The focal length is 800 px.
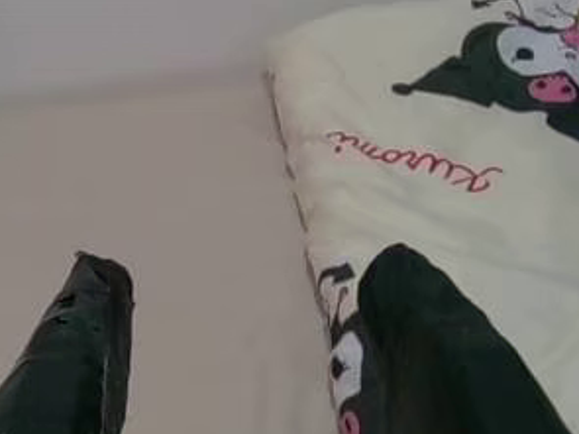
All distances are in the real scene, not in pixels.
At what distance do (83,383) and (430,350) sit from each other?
0.120 ft

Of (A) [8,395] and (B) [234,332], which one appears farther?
(B) [234,332]

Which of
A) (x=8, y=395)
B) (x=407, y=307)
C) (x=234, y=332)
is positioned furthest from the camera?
(x=234, y=332)

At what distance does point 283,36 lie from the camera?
87.4 centimetres

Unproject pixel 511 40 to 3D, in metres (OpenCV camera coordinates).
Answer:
(0.212, -0.172, 0.820)

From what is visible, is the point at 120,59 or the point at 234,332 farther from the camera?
the point at 120,59

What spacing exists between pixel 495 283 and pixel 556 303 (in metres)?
0.041

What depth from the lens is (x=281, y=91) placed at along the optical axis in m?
0.816

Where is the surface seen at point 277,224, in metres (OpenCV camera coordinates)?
(-0.012, 0.007, 0.728)

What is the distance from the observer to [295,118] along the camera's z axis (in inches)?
30.35

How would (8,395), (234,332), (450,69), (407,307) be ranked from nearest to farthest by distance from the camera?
1. (8,395)
2. (407,307)
3. (234,332)
4. (450,69)

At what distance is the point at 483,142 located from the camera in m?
0.725

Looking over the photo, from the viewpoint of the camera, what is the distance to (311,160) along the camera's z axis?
0.722m

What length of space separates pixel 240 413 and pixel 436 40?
0.441m

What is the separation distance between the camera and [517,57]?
0.806 metres

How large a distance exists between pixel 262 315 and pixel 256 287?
3.1cm

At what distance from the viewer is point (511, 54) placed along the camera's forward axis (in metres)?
0.809

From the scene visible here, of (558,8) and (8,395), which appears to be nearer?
(8,395)

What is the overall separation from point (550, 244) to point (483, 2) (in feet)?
1.079

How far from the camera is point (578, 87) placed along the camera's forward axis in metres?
0.782

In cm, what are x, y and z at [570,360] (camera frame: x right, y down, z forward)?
(17.5, 9.1, 54.1)

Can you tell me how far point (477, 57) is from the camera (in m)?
0.806
